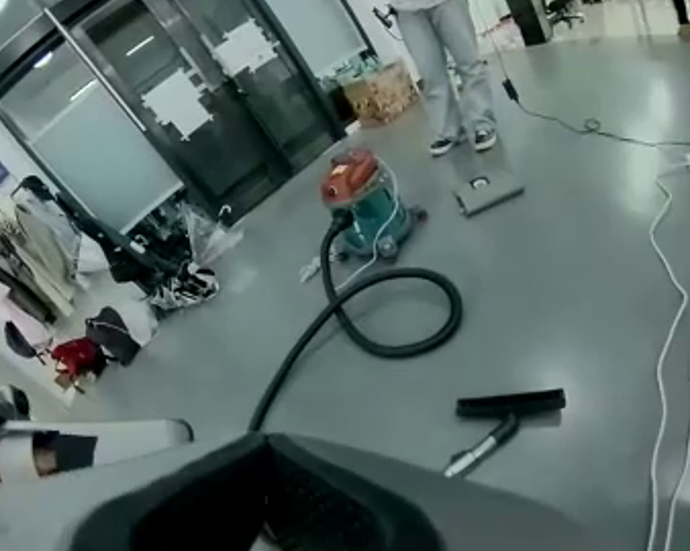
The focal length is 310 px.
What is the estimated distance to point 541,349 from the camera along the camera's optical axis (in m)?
0.81

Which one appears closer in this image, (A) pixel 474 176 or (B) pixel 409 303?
(B) pixel 409 303

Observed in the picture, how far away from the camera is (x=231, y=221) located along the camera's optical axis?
2.81 metres

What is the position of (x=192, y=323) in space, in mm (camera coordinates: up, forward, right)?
(-315, 1811, -975)

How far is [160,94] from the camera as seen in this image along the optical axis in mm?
2199

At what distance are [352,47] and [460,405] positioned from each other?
375.0 cm

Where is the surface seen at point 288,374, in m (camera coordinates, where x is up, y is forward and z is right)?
(-0.386, 1.145, -0.208)

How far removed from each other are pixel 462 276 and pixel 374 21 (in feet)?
10.62

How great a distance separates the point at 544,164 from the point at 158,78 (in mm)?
2939

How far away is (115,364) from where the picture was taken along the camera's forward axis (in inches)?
76.05

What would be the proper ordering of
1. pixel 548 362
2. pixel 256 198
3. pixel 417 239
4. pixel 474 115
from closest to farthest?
pixel 548 362
pixel 417 239
pixel 474 115
pixel 256 198

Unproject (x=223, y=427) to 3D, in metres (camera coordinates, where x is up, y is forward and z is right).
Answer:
(-0.608, 1.068, -0.458)

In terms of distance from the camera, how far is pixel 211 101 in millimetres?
2465

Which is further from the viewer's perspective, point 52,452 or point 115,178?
point 115,178

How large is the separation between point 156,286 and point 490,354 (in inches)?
91.15

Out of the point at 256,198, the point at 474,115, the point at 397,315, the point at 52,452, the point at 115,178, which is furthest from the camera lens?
the point at 256,198

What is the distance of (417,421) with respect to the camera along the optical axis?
0.82 m

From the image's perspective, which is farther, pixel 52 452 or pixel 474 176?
pixel 474 176

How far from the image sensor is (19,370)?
1.76 m

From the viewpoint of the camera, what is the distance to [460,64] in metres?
1.50

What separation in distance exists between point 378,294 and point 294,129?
7.967 feet

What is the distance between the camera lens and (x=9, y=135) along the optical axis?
1.44 meters

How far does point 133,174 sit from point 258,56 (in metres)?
1.67
